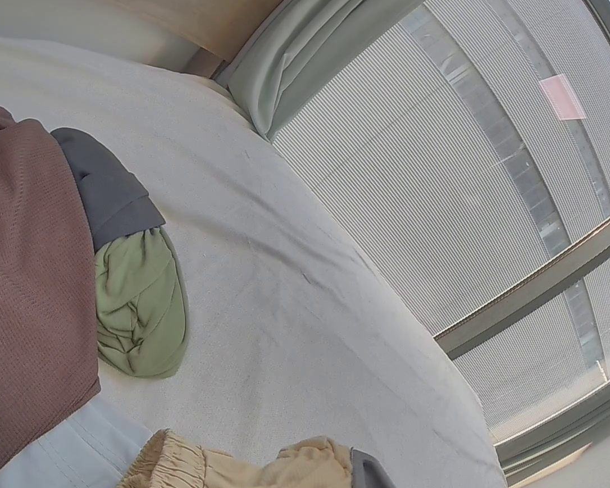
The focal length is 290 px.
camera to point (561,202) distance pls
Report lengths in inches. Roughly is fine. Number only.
43
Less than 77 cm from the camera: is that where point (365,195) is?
No
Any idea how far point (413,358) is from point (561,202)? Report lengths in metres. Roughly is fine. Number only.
1.10
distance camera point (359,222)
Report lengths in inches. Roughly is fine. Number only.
50
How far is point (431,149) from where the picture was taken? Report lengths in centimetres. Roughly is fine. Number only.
114
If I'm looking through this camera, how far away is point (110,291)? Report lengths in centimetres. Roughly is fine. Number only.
21
